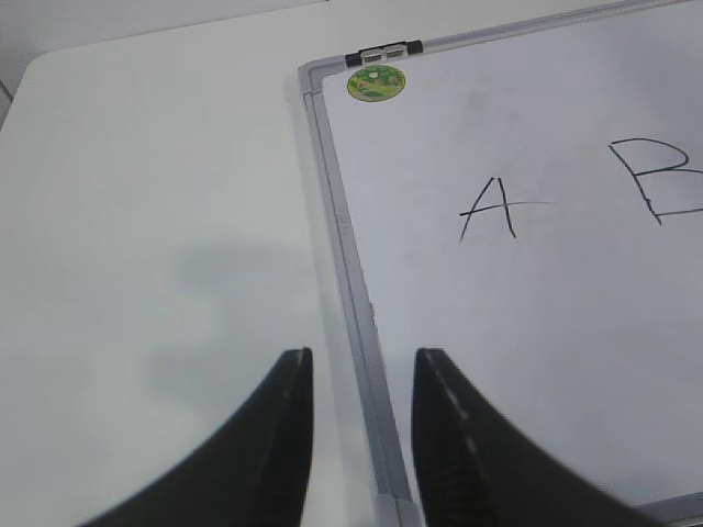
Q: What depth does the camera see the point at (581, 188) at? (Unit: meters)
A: From the viewpoint of this photo, the point at (581, 188) is 0.396 m away.
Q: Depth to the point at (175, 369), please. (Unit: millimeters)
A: The range from the camera to the point at (175, 369) is 339 mm.
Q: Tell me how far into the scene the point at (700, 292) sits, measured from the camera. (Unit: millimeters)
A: The point at (700, 292) is at a depth of 337 mm.
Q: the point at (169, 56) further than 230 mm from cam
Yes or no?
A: Yes.
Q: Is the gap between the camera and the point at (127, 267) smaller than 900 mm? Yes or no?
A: Yes.
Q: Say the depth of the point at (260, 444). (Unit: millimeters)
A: The estimated depth of the point at (260, 444) from the camera is 80 mm.
